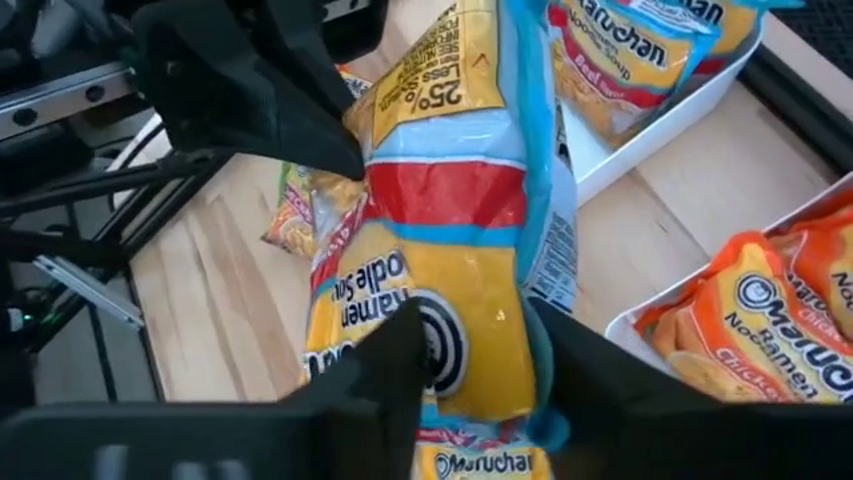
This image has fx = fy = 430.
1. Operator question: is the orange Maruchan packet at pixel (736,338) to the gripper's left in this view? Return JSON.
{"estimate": false}
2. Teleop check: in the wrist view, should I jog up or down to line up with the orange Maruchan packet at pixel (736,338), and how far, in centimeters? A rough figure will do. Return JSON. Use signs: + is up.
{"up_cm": -8}
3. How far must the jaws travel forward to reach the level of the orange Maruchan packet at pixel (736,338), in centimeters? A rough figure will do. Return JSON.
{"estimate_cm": 12}
